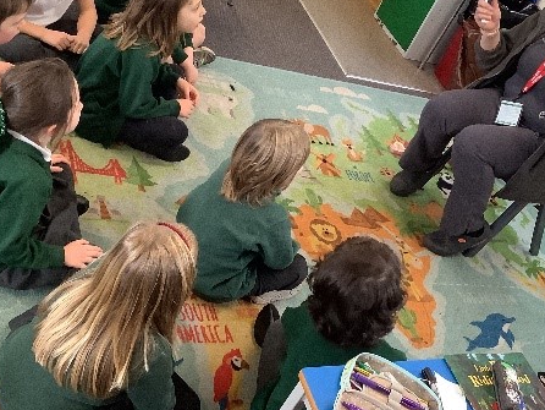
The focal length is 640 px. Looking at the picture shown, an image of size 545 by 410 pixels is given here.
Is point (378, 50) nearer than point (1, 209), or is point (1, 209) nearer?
point (1, 209)

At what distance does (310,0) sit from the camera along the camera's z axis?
13.7 ft

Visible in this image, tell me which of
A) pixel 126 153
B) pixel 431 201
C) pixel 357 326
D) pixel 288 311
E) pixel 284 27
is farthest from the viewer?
pixel 284 27

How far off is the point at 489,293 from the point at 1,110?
2100mm

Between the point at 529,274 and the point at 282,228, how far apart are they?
159 cm

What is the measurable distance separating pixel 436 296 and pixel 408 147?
0.71 m

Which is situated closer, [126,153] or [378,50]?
[126,153]

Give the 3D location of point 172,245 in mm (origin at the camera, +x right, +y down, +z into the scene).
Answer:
(-203, 81, 1318)

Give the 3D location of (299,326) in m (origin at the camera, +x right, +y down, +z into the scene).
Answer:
(0.07, 0.31, 1.64)

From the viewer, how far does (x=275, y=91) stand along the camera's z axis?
3.19 m

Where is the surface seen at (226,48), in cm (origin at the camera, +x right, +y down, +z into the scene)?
(-24, -83, 334)

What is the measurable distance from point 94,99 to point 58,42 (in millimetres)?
362

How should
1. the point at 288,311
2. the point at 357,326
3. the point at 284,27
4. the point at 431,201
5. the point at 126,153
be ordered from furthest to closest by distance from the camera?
the point at 284,27 > the point at 431,201 > the point at 126,153 > the point at 288,311 > the point at 357,326

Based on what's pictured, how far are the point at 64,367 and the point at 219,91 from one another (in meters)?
1.92

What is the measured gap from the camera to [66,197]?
2016 mm

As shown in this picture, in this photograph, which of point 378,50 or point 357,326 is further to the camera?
point 378,50

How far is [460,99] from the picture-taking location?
2.79 m

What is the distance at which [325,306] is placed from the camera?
1486 millimetres

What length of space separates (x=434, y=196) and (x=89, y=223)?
5.61 feet

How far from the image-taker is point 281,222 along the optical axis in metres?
1.95

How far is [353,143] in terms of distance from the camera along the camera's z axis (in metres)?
3.15

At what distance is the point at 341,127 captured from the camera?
10.5ft

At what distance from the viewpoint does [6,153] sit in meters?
1.65
